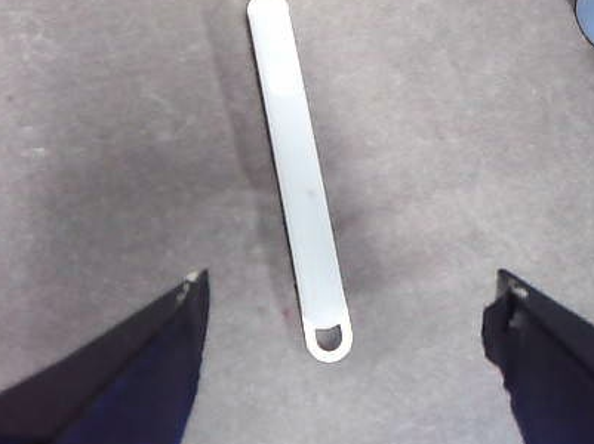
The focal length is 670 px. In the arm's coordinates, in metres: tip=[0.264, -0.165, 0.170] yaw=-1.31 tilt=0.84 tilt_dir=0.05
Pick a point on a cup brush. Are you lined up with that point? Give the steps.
Cup brush: at (289, 114)
Where the gripper would land if lowered vertically: (263, 411)
Gap right in the picture ~ 0.003 m
Gap up in the picture ~ 0.119 m
Picture right, in the arm's axes = (cos(yaw), sin(yaw)) = (cos(-1.31), sin(-1.31)) = (0.258, -0.966)
Picture up, in the arm's axes = (-sin(yaw), cos(yaw)) = (0.966, 0.258)
Move = gap right * picture right + gap up * picture up = 0.003 * (0.258, -0.966) + 0.119 * (0.966, 0.258) = (0.116, 0.028) m
New position = tip + move = (0.264, -0.165) + (0.116, 0.028) = (0.380, -0.137) m
Length of the move = sqrt(0.116**2 + 0.028**2) = 0.119 m
Lined up (within 0.02 m)? 0.119 >= 0.02, so no
